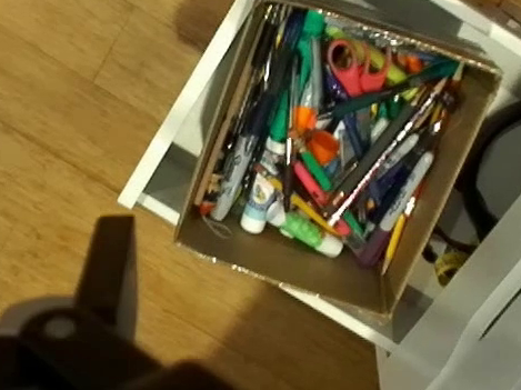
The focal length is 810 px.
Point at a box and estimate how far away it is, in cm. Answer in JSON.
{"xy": [273, 258], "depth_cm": 74.4}
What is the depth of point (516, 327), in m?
0.65
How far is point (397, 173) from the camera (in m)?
0.72
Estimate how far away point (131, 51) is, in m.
1.27
